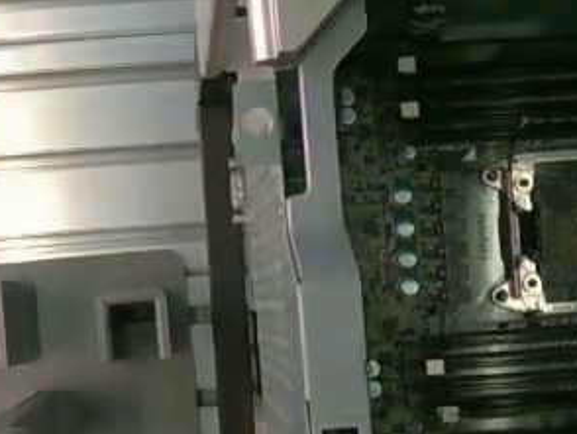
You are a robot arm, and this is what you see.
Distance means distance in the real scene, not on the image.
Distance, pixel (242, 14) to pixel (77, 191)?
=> 15.0 centimetres
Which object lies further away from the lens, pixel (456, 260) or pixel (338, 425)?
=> Pixel (456, 260)
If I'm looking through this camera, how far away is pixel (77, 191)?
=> 36.7 centimetres
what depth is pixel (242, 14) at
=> 25.7 centimetres
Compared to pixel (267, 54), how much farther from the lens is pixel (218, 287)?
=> 13.5 centimetres
